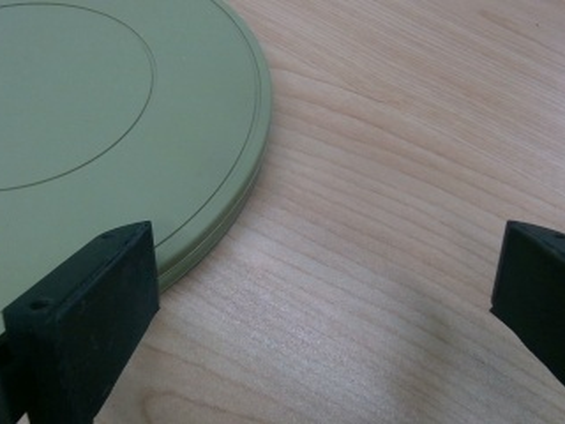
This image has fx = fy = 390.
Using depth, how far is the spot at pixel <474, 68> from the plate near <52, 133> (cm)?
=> 16.9 centimeters
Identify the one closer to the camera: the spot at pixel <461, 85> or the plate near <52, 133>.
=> the plate near <52, 133>
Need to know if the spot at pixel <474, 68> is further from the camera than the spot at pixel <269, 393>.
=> yep
